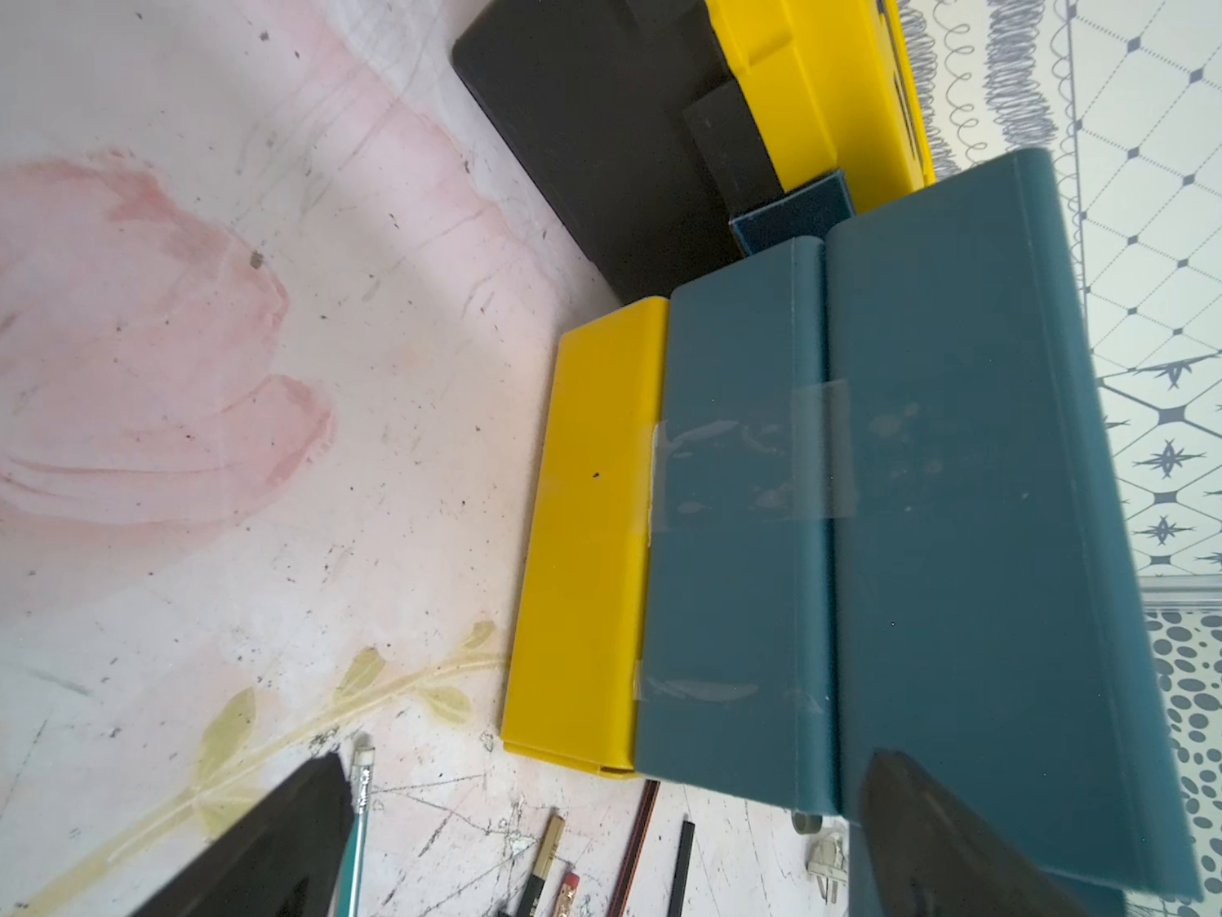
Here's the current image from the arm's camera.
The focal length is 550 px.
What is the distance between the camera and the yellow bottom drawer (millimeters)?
About 258 millimeters.
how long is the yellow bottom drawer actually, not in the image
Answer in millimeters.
About 202 millimeters.
